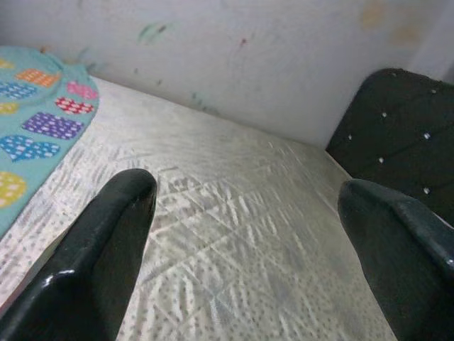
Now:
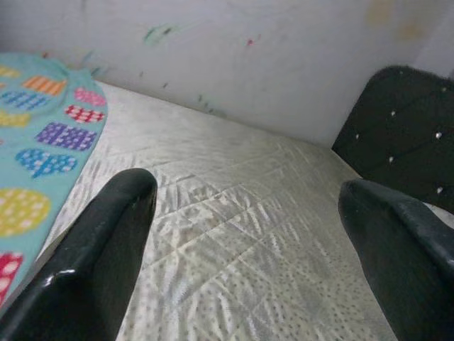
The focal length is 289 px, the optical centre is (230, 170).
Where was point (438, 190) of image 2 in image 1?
[426, 191]
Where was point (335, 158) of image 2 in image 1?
[327, 158]
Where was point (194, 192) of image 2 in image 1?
[175, 183]
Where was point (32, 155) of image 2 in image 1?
[15, 141]
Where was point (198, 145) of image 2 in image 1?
[186, 140]
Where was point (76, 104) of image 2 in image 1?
[68, 96]
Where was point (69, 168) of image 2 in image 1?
[50, 154]
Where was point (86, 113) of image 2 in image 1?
[76, 105]
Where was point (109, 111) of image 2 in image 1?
[100, 105]
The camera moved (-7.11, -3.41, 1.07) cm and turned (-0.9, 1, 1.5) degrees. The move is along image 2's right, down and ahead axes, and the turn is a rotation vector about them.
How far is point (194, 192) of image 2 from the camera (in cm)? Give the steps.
Match in image 1: (175, 183)
Lens distortion: small
Without the rotation = (175, 183) rotated by (0.9, -1, -1.5) degrees = (170, 180)
Parallax in x = 170 - 194 = -24 px
Pixels from centre = 170 - 230 = -60 px
Depth = (focal length * move right - pixels from centre * move ahead) / parallax = (289 * (-7.11) - (-60) * 1.07) / (-24) = (-2054.79 - (-64.2)) / (-24) = -1990.59 / (-24) = 82.9 cm
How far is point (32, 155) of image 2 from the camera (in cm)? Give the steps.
Match in image 1: (15, 141)
Lens distortion: small
Without the rotation = (15, 141) rotated by (0.9, -1, -1.5) degrees = (6, 142)
Parallax in x = 6 - 32 = -26 px
Pixels from centre = 6 - 230 = -224 px
Depth = (focal length * move right - pixels from centre * move ahead) / parallax = (289 * (-7.11) - (-224) * 1.07) / (-26) = (-2054.79 - (-239.68)) / (-26) = -1815.11 / (-26) = 69.8 cm
